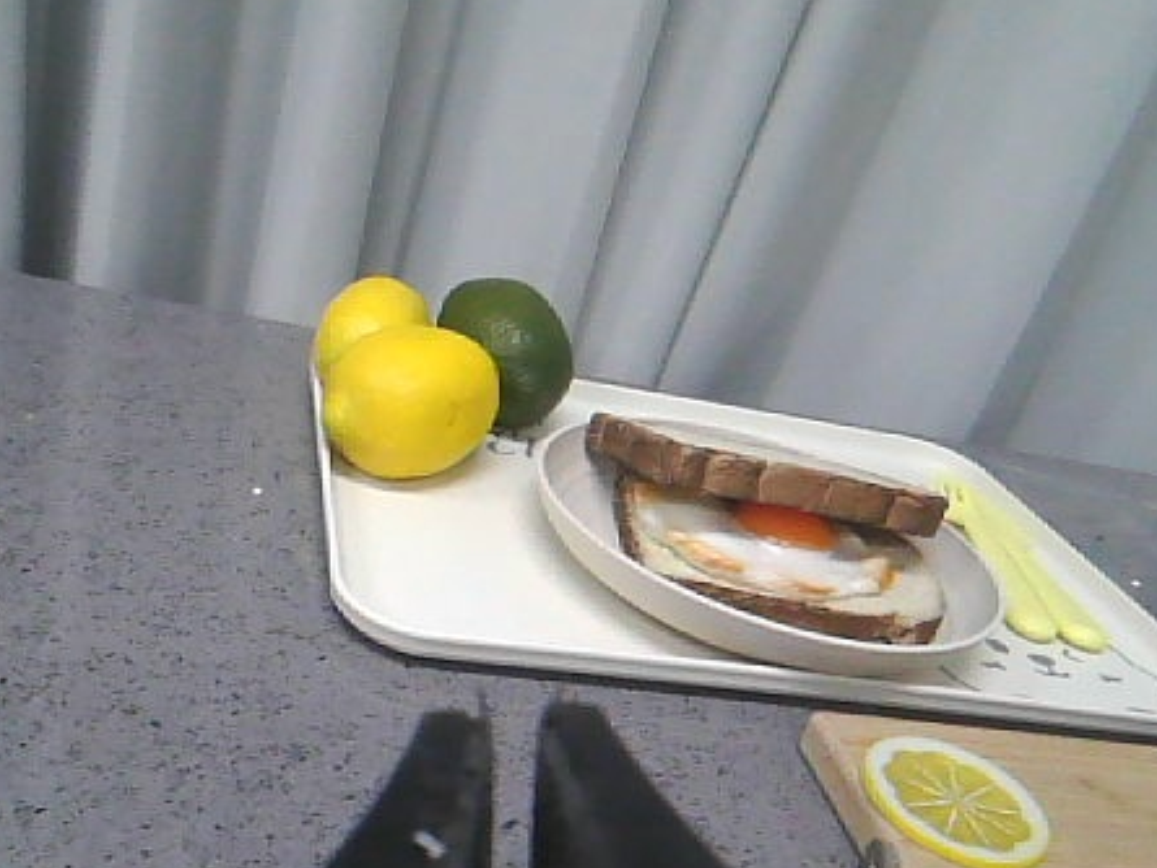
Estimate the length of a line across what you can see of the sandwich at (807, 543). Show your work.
Physical size ≈ 14.2 cm
Edge pixels: (613, 497), (932, 573)
Apparent size = √((932 − 613)² + (573 − 497)²) = 328 px
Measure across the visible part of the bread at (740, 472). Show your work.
Physical size ≈ 15.5 cm
Edge pixels: (585, 438), (943, 517)
Apparent size = √((943 − 585)² + (517 − 438)²) = 367 px
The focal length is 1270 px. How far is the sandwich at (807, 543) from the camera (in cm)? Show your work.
Depth = focal length × physical size / apparent size = 1270 × 14.2 / 328 = 55.0 cm
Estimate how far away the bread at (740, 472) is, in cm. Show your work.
Depth = focal length × physical size / apparent size = 1270 × 15.5 / 367 = 53.6 cm
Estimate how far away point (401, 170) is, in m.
0.697
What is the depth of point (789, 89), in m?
0.690
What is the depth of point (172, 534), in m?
0.468
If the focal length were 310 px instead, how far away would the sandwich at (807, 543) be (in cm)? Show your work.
Depth = focal length × physical size / apparent size = 310 × 14.2 / 328 = 13.4 cm
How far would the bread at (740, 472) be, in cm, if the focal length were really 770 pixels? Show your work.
Depth = focal length × physical size / apparent size = 770 × 15.5 / 367 = 32.5 cm
